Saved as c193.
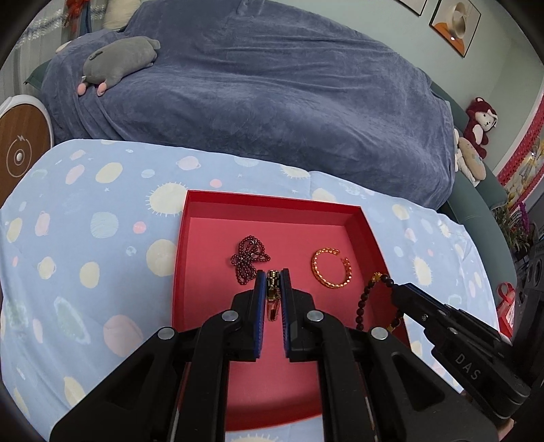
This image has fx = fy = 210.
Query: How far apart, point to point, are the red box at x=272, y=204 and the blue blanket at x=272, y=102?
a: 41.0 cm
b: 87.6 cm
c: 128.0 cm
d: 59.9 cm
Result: d
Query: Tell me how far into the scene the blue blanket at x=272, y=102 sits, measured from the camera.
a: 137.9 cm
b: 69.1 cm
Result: b
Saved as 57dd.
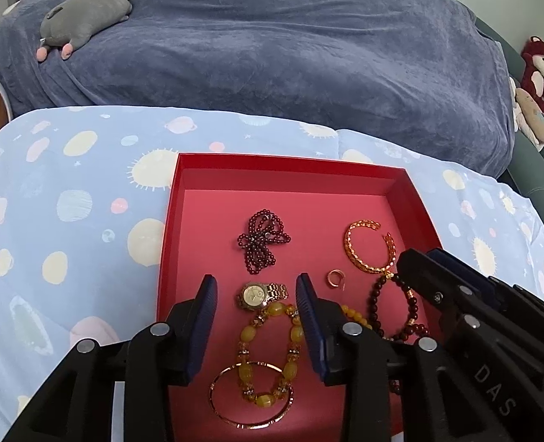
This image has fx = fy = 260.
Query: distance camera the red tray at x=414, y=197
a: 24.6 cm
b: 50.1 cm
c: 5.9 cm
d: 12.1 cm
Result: a
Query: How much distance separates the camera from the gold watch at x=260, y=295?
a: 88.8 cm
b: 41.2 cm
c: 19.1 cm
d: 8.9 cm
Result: c
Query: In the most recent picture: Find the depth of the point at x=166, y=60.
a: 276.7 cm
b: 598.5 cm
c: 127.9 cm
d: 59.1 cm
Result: d
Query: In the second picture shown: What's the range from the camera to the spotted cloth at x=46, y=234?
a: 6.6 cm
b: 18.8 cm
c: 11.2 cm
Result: b
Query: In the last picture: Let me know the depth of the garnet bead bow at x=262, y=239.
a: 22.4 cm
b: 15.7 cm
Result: a
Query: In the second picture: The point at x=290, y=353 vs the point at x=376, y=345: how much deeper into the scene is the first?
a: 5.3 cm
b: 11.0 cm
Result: b
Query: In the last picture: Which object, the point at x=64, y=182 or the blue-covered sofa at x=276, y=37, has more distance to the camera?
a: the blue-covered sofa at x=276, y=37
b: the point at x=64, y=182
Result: a
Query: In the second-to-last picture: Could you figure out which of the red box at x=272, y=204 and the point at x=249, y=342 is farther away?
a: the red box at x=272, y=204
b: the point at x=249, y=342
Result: a
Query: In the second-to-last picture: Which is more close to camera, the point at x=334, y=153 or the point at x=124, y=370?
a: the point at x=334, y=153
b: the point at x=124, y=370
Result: b
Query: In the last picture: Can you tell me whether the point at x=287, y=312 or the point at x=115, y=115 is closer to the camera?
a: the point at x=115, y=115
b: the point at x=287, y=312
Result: b
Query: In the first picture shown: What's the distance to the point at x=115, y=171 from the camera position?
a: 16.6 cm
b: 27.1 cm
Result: b
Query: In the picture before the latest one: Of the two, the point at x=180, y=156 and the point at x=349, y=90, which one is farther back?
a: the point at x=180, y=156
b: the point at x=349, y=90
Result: b
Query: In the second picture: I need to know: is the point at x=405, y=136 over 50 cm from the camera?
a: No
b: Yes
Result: b
